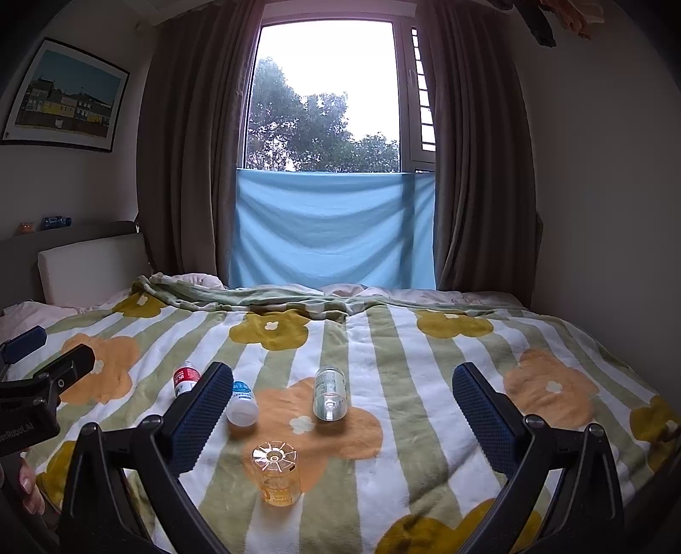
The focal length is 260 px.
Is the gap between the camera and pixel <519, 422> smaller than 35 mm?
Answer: No
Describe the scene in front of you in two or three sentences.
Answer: You are looking across a bed covered with a striped, floral-patterned blanket, with a few small containers lying or standing on it between your gripper's jaws. Behind the bed is a window with dark curtains, its lower part covered by a light blue cloth. A framed picture hangs on the wall to the left.
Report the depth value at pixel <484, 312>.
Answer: 868 mm
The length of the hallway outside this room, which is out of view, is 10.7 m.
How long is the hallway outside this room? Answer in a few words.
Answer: 10.7 m
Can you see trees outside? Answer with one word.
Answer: Yes
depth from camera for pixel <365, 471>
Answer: 312 mm
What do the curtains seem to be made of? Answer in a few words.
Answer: Some kind of fabric.
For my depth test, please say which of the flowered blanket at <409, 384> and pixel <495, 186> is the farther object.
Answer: Pixel <495, 186>
